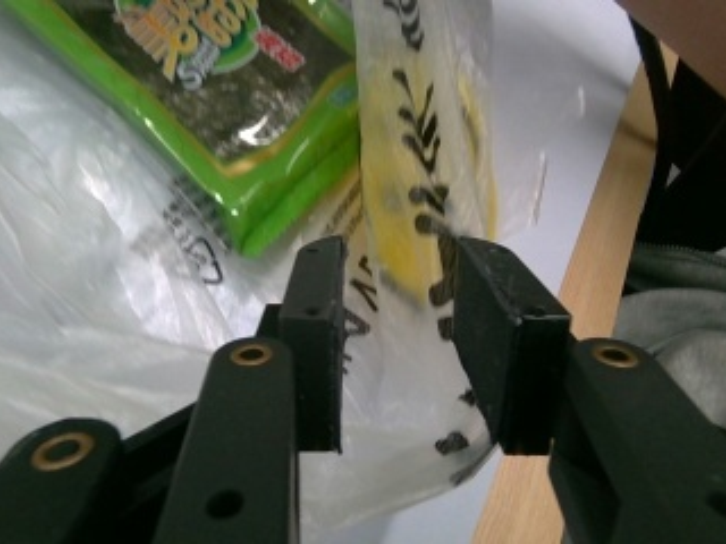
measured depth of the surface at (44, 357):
5 in
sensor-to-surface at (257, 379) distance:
3 in
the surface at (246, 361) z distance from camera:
3 in
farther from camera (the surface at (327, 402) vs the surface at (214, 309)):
The surface at (214, 309)
